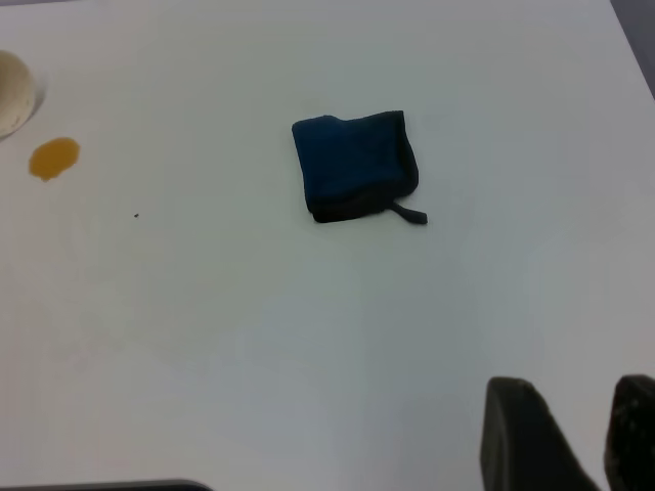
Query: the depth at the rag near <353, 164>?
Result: About 585 mm.
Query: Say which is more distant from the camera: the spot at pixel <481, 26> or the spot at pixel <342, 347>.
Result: The spot at pixel <481, 26>, I'd say.
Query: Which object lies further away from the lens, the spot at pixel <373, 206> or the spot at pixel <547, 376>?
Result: the spot at pixel <373, 206>
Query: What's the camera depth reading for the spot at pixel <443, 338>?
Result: Approximately 501 mm.
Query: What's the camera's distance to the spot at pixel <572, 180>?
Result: Somewhere near 574 mm.
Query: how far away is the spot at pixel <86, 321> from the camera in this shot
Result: The depth is 528 mm.
